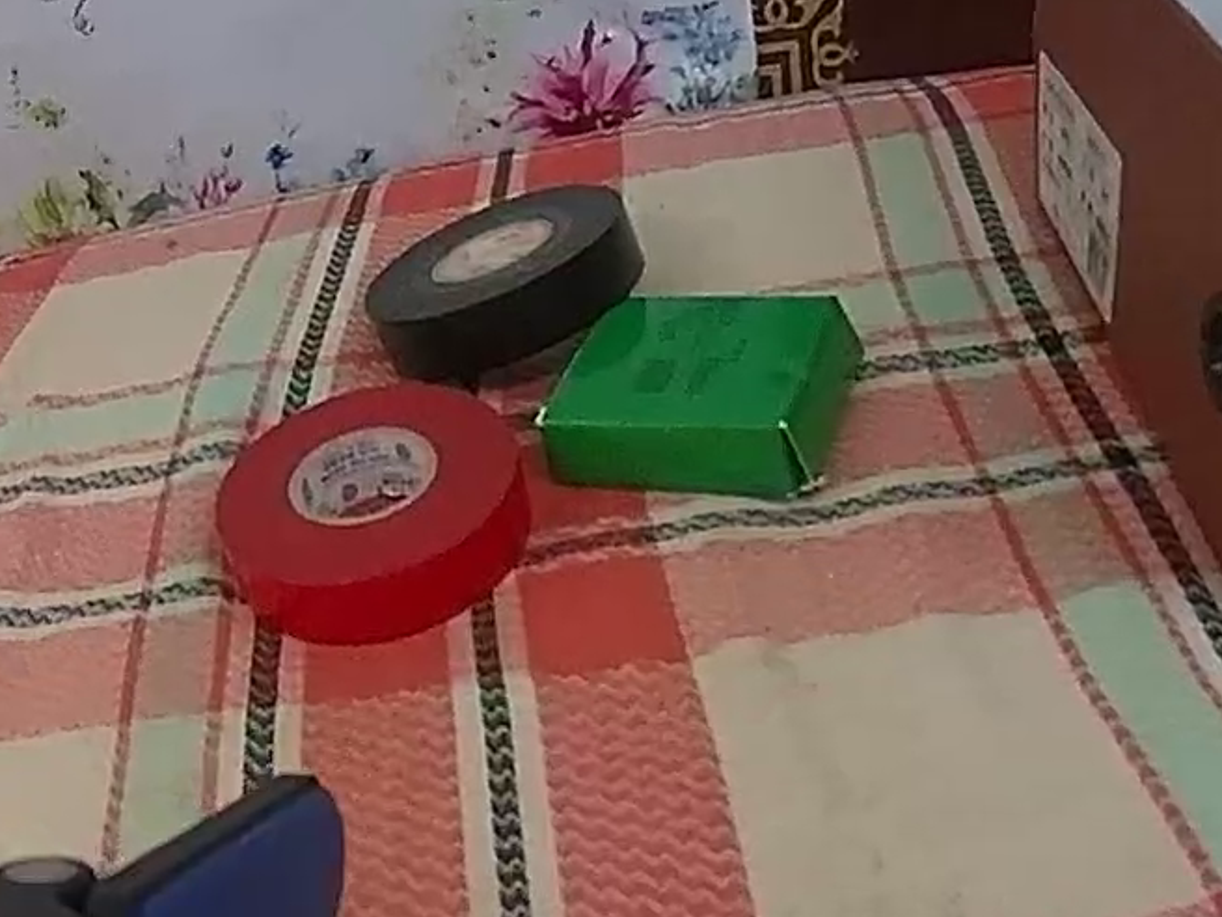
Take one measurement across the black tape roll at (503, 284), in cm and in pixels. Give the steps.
Real size ~ 7.0 cm
Edge pixels: (378, 344), (632, 228)
Size in the image = sqrt((632 - 378)**2 + (344 - 228)**2) = 279 px
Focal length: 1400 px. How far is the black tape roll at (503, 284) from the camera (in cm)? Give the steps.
Distance from the camera = focal length * real size / size in the image = 1400 * 7.0 / 279 = 35.1 cm
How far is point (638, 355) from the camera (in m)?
0.319
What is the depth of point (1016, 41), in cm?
48.0
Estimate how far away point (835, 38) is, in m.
0.468
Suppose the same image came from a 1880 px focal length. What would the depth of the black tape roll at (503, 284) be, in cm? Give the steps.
Distance from the camera = focal length * real size / size in the image = 1880 * 7.0 / 279 = 47.2 cm
